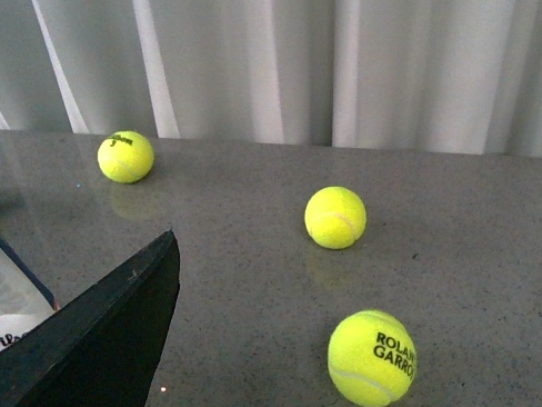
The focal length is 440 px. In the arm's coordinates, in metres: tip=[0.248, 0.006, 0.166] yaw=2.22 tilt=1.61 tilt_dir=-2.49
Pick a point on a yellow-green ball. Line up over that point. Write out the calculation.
Yellow-green ball: at (370, 353)
Where the gripper would land: below the picture
Offset right in the picture ≈ 0.021 m
Offset up in the picture ≈ 0.132 m
Picture right, in the arm's axes = (cos(yaw), sin(yaw)) = (cos(2.22), sin(2.22)) = (-0.605, 0.797)
Picture up, in the arm's axes = (-sin(yaw), cos(yaw)) = (-0.797, -0.605)
Move = offset right × picture right + offset up × picture up = 0.021 × (-0.605, 0.797) + 0.132 × (-0.797, -0.605) = (-0.118, -0.063) m
New position = tip + move = (0.248, 0.006) + (-0.118, -0.063) = (0.130, -0.057) m
Length of the move = √((-0.118)² + (-0.063)²) = 0.134 m
Lined up before the move (within 0.02 m)? 0.134 ≥ 0.02, so no
